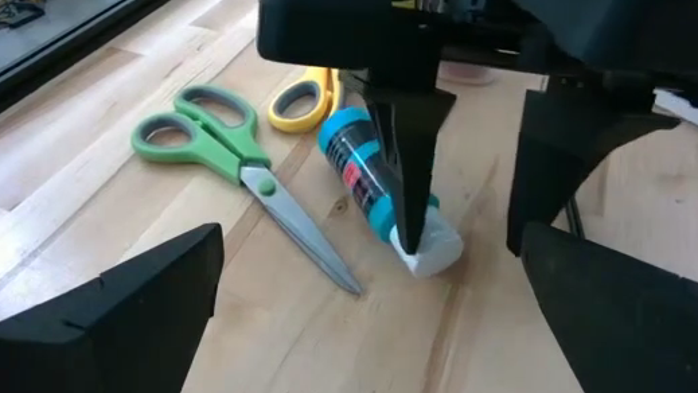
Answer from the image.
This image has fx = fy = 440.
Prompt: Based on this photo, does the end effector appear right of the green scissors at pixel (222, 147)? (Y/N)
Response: Y

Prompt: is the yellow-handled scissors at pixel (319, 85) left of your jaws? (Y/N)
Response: Y

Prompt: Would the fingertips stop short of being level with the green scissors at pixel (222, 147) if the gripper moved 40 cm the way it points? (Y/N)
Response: N

